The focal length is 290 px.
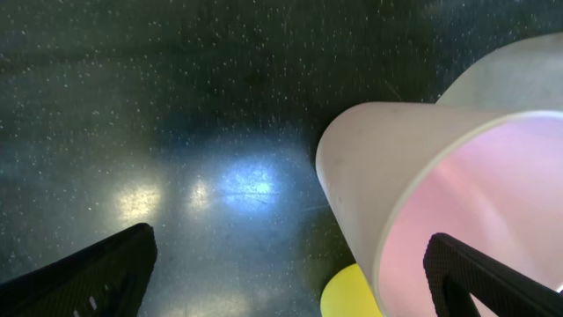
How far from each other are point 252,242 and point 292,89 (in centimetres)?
8.9

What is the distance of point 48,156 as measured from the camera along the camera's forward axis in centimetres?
12.5

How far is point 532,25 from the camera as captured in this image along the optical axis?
0.566 feet

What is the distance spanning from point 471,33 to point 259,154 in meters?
0.141

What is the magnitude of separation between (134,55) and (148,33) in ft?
0.036

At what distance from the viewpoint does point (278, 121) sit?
0.149m

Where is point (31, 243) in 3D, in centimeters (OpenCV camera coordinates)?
(-11.6, 4.0, 13.5)

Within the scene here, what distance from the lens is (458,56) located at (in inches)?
6.49

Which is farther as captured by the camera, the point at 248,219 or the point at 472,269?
the point at 248,219

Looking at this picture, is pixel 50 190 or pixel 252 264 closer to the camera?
pixel 50 190

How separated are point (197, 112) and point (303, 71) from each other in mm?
57

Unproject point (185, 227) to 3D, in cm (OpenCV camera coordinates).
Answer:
(-4.8, 3.6, 15.2)

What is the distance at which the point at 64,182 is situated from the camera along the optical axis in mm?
130

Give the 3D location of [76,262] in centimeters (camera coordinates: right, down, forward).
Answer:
(-4.4, 2.3, 6.2)

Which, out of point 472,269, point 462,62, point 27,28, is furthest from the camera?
point 462,62

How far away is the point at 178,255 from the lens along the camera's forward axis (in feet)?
0.511

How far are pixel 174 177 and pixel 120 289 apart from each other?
7.4 cm

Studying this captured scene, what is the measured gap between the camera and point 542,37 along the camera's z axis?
0.174 meters

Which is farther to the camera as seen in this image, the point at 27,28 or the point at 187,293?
the point at 187,293

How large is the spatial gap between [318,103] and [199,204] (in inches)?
3.25

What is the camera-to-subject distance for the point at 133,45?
0.404 feet

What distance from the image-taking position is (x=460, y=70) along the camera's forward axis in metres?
0.168

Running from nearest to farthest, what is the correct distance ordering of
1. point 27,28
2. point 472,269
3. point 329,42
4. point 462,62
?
point 472,269, point 27,28, point 329,42, point 462,62
